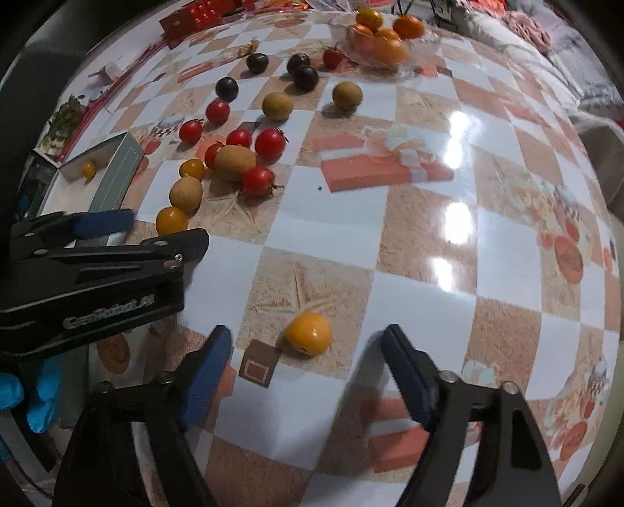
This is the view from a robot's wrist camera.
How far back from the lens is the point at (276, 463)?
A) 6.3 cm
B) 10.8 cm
B) 10.8 cm
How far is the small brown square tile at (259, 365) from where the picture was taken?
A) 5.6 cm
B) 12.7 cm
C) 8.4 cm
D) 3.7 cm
B) 12.7 cm
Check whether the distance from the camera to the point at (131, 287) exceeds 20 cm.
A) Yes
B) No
B) No
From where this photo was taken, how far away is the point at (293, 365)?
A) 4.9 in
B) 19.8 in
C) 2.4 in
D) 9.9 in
A) 4.9 in
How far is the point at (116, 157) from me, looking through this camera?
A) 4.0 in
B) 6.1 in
B) 6.1 in
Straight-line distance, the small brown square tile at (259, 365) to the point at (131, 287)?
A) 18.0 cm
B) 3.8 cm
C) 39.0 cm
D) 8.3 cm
D) 8.3 cm
